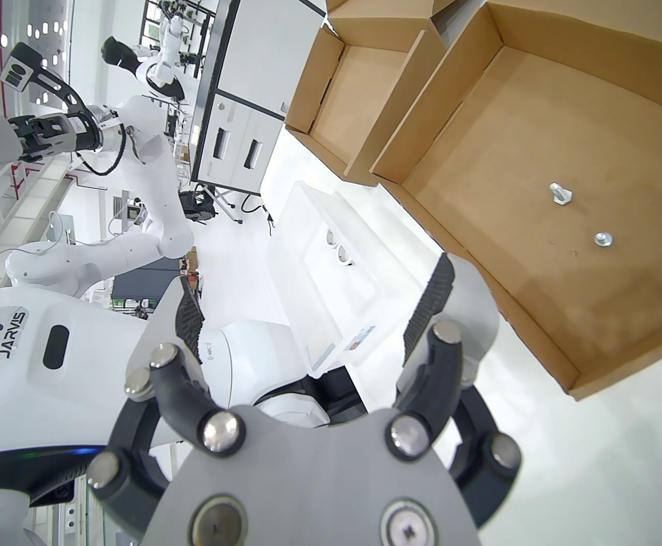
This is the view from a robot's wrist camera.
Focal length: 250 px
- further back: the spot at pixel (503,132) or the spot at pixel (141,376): the spot at pixel (503,132)
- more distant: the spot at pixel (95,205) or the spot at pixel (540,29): the spot at pixel (95,205)
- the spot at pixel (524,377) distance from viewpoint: 0.238 meters
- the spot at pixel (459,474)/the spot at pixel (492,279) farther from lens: the spot at pixel (492,279)
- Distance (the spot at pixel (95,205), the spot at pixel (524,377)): 6.885 meters
